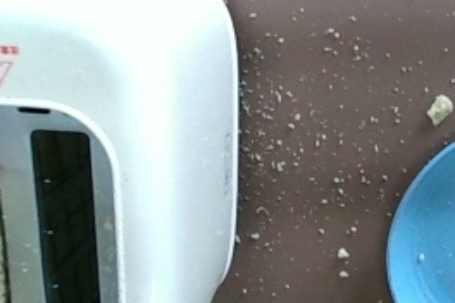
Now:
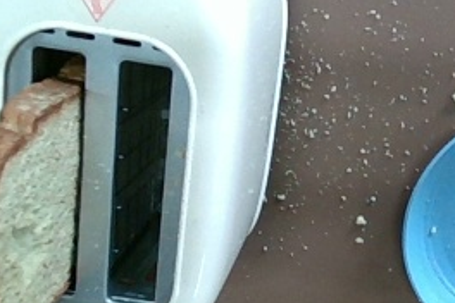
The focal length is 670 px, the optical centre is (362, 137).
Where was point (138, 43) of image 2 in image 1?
[46, 111]
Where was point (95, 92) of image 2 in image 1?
[8, 167]
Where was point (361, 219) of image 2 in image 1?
[342, 252]
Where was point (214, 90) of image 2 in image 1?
[138, 153]
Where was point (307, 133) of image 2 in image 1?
[275, 166]
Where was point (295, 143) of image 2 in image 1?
[263, 178]
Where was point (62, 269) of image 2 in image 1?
out of view
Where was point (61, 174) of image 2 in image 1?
out of view
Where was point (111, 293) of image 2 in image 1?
out of view
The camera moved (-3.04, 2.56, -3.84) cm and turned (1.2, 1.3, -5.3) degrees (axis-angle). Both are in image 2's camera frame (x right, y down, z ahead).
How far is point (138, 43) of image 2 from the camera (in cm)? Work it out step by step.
Match in image 1: (46, 111)
Lens distortion: small
Without the rotation = (46, 111) rotated by (-1.2, -1.3, 5.3) degrees = (31, 95)
Shift in x = 31 - 138 = -107 px
Pixels from centre = 31 - 362 = -331 px
Depth = (focal length · move right - pixels from centre · move ahead) / shift = (670 · (-3.04) - (-331) · (-3.84)) / (-107) = (-2036.8 - 1271.04) / (-107) = -3307.84 / (-107) = 30.9 cm
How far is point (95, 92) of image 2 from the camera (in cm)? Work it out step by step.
Match in image 1: (8, 167)
Lens distortion: small
Without the rotation = (8, 167) rotated by (-1.2, -1.3, 5.3) degrees = (-14, 148)
Shift in x = -14 - 95 = -109 px
Pixels from centre = -14 - 362 = -376 px
Depth = (focal length · move right - pixels from centre · move ahead) / shift = (670 · (-3.04) - (-376) · (-3.84)) / (-109) = (-2036.8 - 1443.84) / (-109) = -3480.64 / (-109) = 31.9 cm
